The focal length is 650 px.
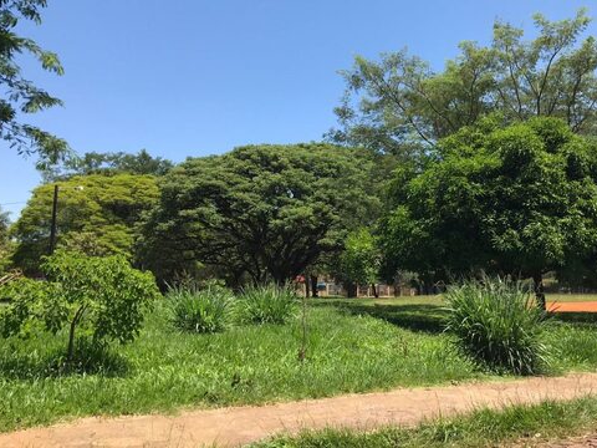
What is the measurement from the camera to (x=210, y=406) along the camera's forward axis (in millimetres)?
7392

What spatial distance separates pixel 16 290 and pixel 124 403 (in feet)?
8.69

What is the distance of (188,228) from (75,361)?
2750 centimetres

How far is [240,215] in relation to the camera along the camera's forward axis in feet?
118

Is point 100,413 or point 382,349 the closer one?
point 100,413

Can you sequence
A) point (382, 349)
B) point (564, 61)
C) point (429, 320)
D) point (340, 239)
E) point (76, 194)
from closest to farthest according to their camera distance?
point (382, 349)
point (429, 320)
point (564, 61)
point (340, 239)
point (76, 194)

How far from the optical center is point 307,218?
33.8 m

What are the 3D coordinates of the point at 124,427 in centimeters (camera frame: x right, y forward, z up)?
(-171, 644, -200)

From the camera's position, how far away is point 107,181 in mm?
52940

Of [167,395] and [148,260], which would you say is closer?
[167,395]

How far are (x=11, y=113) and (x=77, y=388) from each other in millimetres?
7613

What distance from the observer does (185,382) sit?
8262 millimetres

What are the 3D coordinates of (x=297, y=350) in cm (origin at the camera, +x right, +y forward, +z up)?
(-1, 1139, -222)

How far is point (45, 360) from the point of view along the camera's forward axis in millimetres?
9017

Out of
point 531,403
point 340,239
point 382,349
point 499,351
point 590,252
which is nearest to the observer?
point 531,403

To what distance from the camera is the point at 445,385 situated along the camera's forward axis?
354 inches

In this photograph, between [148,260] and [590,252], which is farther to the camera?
[148,260]

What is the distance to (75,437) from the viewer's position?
6.06 m

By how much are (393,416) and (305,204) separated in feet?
91.4

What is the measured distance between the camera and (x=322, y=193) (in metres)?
35.3

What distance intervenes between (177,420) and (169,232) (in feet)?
98.9

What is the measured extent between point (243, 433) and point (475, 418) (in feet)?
7.61

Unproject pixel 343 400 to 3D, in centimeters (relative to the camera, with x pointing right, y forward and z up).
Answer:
(56, 790, -215)
